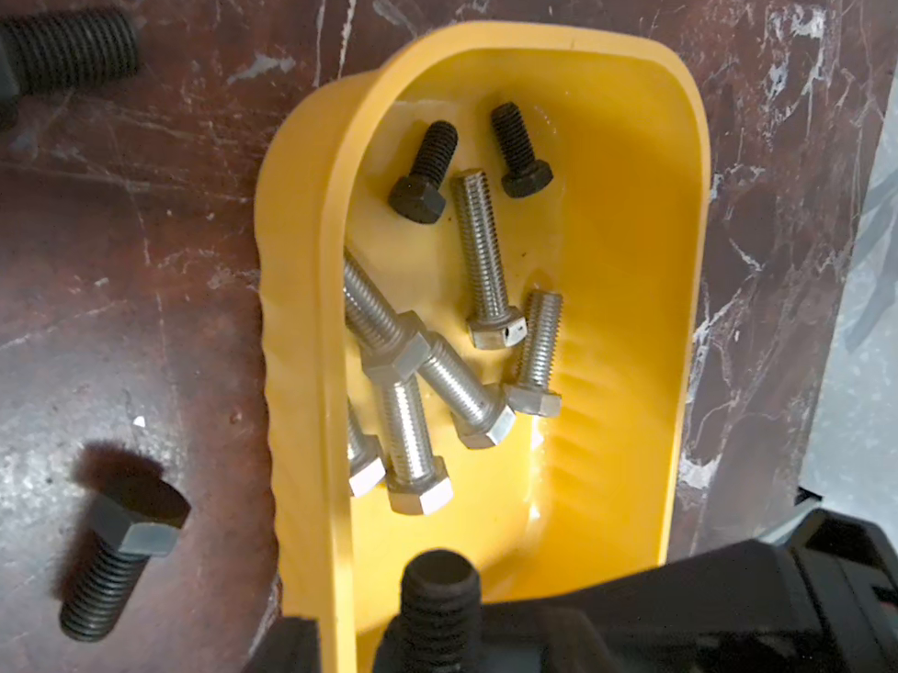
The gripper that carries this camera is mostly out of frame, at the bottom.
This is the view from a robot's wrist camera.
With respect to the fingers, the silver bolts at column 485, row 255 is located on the right.
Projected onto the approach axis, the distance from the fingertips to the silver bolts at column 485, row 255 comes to 154 millimeters.
